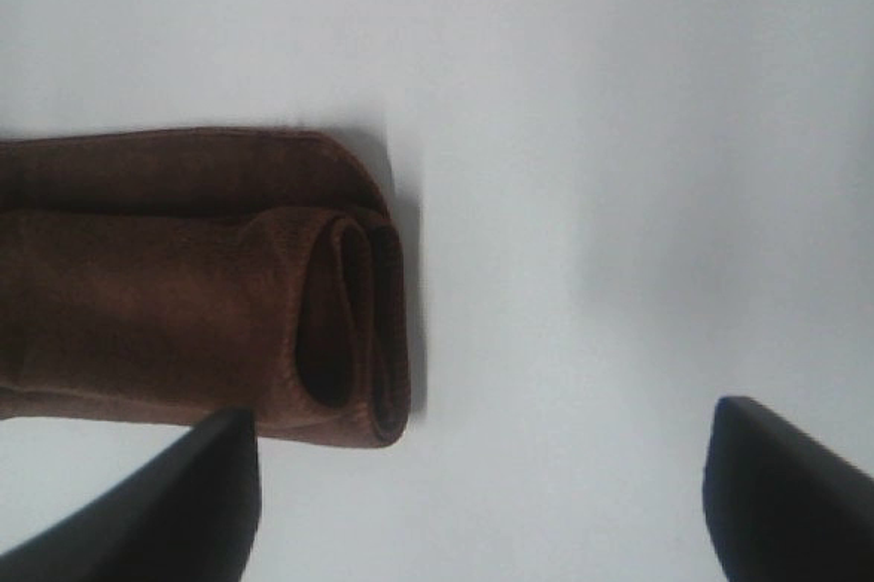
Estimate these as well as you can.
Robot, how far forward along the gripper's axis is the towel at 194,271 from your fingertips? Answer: approx. 106 mm
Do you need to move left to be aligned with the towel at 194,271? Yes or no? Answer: yes
